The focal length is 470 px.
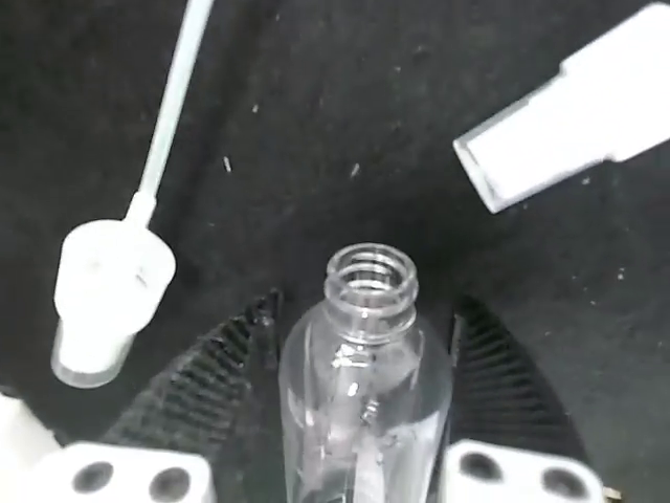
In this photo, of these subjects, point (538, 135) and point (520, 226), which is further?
point (520, 226)

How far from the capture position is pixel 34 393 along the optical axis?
145 mm

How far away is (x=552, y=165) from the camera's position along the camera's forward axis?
95 millimetres

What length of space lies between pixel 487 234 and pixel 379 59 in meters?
0.05

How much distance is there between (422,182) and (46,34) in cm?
8.1

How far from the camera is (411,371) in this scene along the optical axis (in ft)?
0.36

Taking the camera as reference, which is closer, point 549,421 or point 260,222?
point 549,421

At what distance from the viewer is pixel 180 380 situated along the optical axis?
97 millimetres

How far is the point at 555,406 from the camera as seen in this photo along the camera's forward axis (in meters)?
0.09

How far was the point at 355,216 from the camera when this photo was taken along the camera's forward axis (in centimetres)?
11.2

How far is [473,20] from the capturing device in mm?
90

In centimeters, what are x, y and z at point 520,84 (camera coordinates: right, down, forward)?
(3.9, -3.2, 9.6)

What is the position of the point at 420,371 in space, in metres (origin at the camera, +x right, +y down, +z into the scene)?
(0.021, 0.029, 0.110)

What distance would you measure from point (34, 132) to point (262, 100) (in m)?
0.05

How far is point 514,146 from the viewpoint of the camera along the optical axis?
9.5 centimetres

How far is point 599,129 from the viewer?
3.53 inches

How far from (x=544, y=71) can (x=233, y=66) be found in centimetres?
6.2

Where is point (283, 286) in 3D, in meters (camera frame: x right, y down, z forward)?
(-0.012, 0.011, 0.123)

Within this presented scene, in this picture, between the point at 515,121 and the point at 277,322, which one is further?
the point at 277,322

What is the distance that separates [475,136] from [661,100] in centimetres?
3.2
